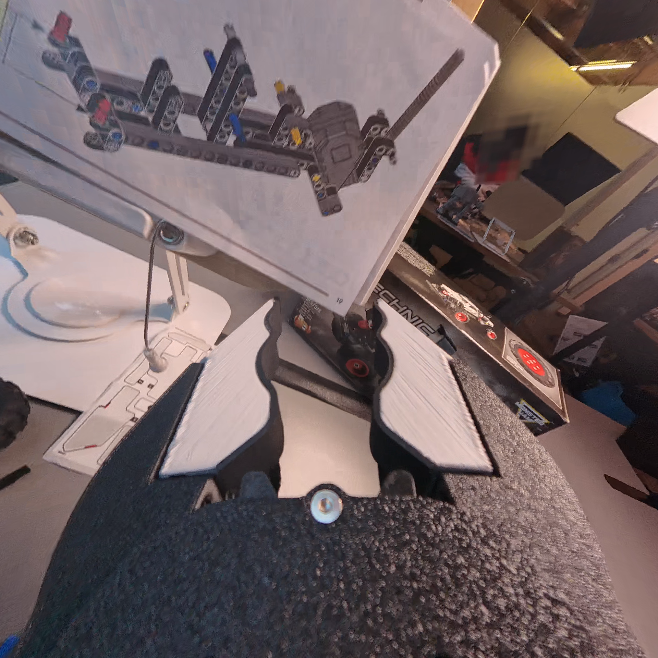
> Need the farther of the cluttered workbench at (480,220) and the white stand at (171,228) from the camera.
The cluttered workbench
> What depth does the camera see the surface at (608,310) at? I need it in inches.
About 101.0 in
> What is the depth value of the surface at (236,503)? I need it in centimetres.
About 5.2 cm
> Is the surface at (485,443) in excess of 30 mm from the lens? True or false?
True
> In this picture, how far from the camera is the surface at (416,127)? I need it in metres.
About 0.122 m
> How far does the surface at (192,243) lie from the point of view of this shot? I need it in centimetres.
About 12.5 cm
